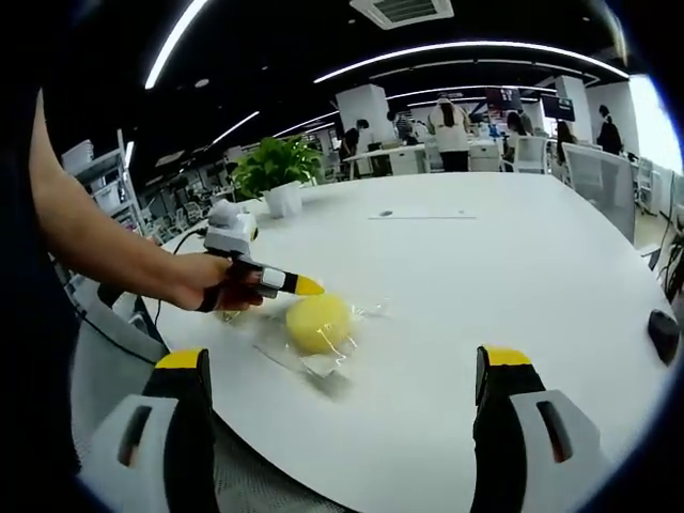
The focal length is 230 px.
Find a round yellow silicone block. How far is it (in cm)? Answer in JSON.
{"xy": [316, 320], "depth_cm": 25.9}
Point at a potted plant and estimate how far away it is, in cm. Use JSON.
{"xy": [274, 171], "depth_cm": 78.6}
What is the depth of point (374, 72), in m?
3.738
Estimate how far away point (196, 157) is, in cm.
489.9
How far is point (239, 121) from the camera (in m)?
4.461
